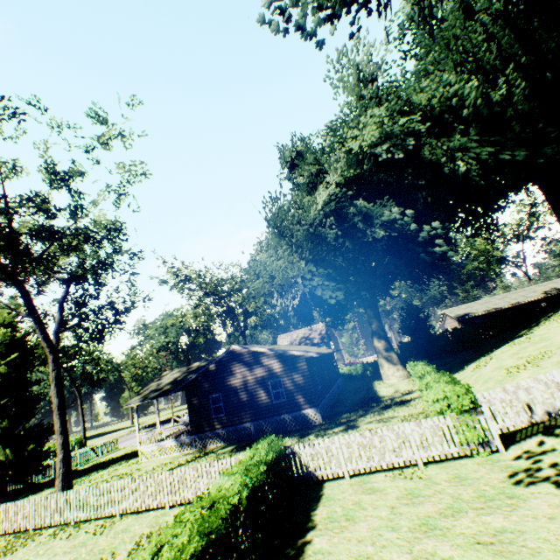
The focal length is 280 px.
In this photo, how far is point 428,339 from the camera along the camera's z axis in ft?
128

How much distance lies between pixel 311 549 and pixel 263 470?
83.9 inches

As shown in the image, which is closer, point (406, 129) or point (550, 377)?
point (550, 377)

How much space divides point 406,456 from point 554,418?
508cm

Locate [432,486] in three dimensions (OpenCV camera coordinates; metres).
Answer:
(4.39, 5.95, 8.05)

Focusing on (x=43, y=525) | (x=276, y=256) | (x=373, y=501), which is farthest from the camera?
(x=276, y=256)

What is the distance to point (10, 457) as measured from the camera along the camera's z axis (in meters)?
20.8

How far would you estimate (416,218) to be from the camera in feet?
71.3

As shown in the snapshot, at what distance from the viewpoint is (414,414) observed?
15469mm

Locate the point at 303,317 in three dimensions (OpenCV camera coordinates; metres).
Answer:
(2.78, 4.45, 33.53)

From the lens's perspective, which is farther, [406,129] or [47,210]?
[406,129]

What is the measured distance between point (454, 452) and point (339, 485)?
3.98 meters

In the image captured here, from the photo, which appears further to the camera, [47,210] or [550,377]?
[47,210]

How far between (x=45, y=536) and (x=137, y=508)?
4.10 meters

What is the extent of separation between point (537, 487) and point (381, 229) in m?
15.0

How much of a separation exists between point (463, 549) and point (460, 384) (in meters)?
5.77

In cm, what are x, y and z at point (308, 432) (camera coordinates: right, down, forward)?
(180, 965, 1769)

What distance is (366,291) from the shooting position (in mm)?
21906

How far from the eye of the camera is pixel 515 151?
17.6m

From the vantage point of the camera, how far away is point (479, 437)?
8.88 m

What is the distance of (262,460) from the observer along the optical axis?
894cm

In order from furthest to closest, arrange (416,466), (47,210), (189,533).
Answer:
(47,210)
(416,466)
(189,533)

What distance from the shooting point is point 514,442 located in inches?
365
